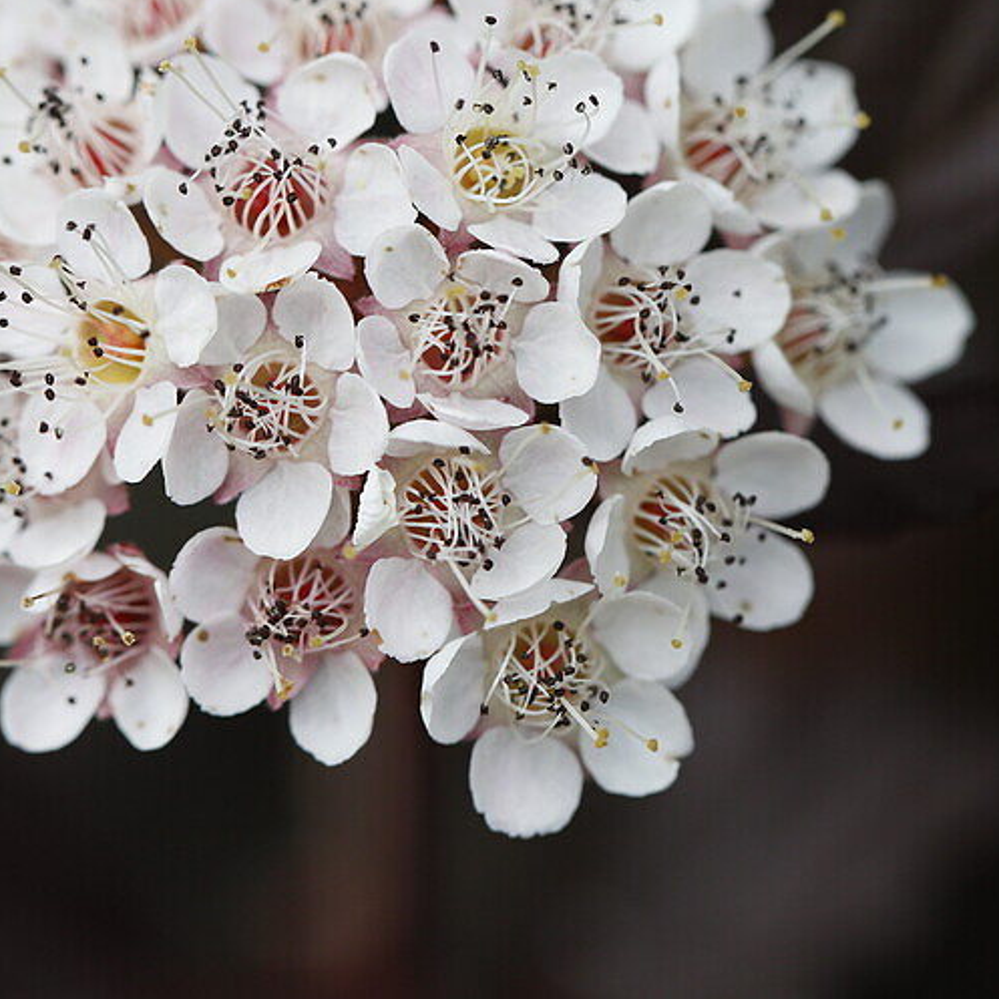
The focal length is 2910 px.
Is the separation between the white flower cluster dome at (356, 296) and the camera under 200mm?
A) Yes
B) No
A)
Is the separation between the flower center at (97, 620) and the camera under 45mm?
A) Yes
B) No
B)
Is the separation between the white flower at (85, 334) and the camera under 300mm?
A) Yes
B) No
A)
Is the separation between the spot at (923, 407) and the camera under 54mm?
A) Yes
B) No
B)
